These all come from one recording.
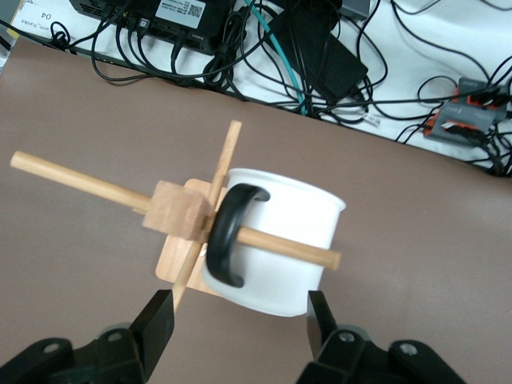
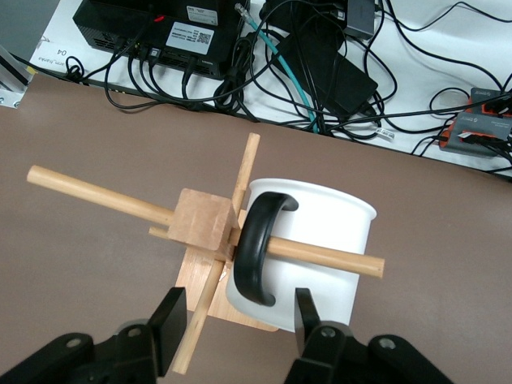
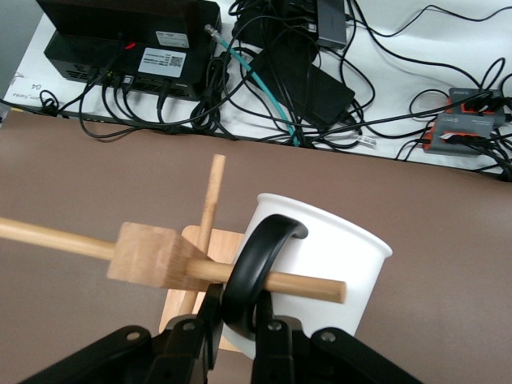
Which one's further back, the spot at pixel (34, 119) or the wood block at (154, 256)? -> the spot at pixel (34, 119)
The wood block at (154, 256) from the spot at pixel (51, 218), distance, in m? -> 0.437 m
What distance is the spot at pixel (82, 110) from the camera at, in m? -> 0.553 m
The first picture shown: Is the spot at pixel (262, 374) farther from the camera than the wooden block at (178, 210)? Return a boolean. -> true
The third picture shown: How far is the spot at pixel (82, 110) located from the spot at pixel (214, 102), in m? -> 0.236 m
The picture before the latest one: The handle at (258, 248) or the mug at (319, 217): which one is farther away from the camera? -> the mug
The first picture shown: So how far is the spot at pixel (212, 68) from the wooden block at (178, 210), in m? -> 0.425 m
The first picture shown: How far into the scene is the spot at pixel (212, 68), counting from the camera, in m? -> 0.528 m
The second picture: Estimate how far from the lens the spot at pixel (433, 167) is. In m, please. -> 0.533 m
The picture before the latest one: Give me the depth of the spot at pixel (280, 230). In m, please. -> 0.190 m
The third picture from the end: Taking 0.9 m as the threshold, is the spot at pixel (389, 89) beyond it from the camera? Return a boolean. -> false
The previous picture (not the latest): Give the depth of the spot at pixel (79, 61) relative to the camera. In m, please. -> 0.565 m
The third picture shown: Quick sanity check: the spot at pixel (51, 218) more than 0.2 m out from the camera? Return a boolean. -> true
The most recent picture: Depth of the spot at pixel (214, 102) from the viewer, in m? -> 0.534 m
